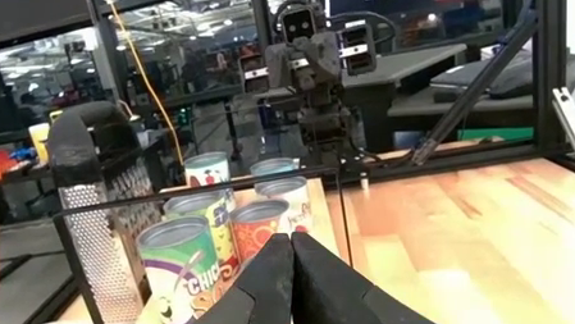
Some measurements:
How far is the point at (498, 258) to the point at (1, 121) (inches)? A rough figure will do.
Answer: 161
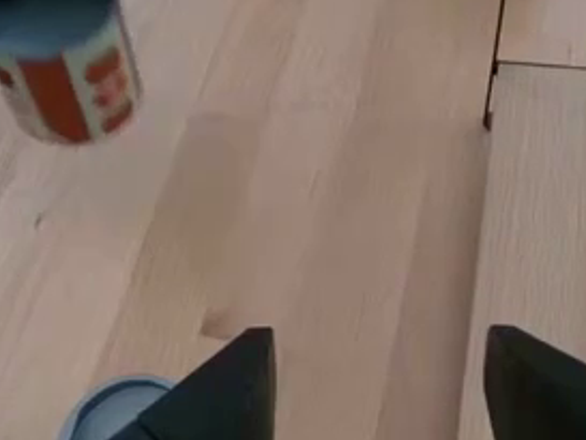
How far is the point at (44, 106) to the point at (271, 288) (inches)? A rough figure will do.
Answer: 5
